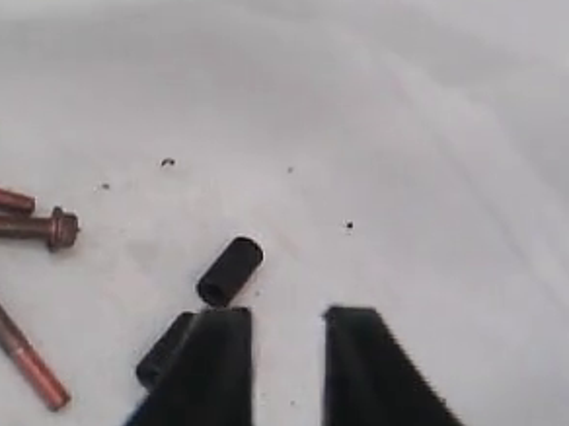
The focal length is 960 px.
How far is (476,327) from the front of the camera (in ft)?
1.72

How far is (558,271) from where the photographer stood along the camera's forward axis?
0.58 metres

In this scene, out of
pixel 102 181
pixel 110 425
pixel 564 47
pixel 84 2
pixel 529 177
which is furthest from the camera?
pixel 564 47

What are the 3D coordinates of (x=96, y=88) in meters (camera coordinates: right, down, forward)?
(-0.097, -0.064, 0.489)

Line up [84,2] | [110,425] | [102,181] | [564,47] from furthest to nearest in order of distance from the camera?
[564,47] > [84,2] > [102,181] > [110,425]

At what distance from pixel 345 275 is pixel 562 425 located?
0.14 meters

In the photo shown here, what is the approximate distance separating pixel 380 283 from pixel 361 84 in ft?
0.46

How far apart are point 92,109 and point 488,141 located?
0.27 metres

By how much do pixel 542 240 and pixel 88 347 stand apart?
298mm

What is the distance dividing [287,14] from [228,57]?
0.222ft

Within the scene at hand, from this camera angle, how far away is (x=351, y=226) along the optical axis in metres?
0.52

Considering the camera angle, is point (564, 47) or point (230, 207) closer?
point (230, 207)

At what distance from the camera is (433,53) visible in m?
0.64

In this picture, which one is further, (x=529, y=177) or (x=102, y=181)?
(x=529, y=177)

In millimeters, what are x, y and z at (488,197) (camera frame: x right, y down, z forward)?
(124, -10, 587)

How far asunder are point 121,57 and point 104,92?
0.093 feet

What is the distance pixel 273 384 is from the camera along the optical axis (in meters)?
0.44

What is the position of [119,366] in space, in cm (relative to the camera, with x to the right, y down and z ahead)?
(-6.9, 6.4, 41.4)

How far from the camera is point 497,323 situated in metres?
0.53

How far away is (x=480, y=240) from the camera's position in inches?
22.10

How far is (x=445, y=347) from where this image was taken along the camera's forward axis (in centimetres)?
50.5

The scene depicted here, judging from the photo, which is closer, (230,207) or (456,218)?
(230,207)

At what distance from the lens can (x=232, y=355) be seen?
0.10 m
